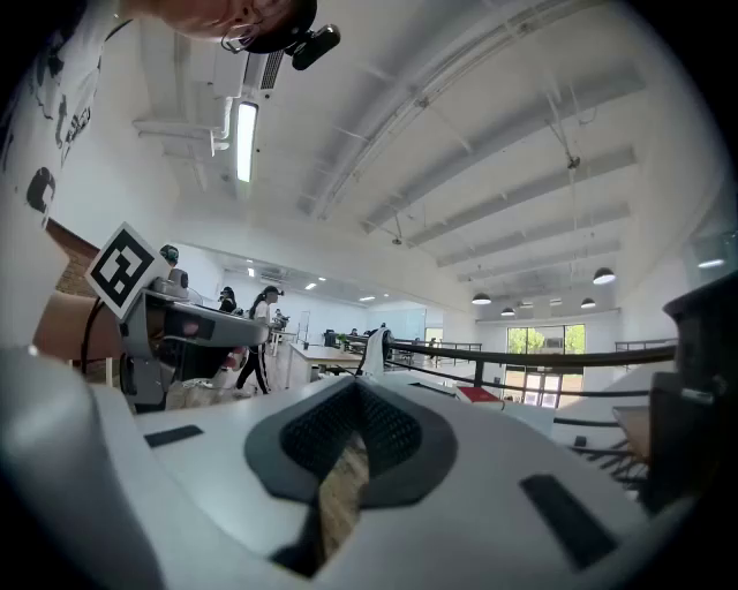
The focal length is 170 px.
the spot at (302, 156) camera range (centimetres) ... 223.7
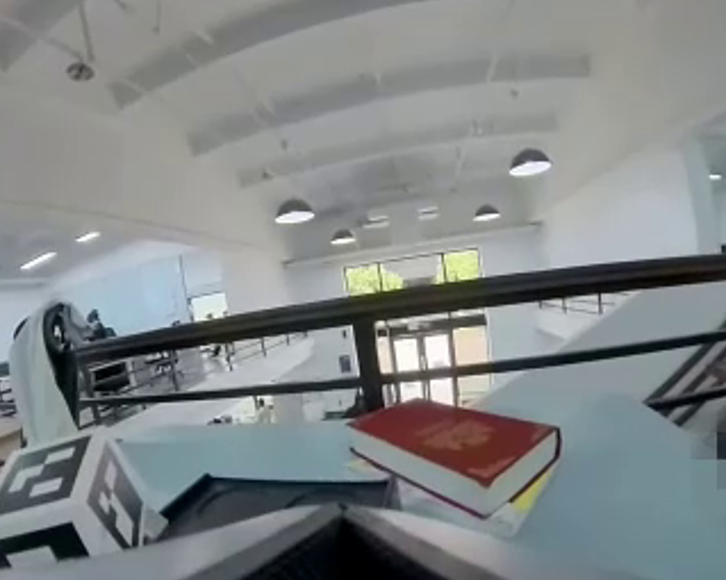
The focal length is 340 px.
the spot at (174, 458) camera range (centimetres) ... 63.0
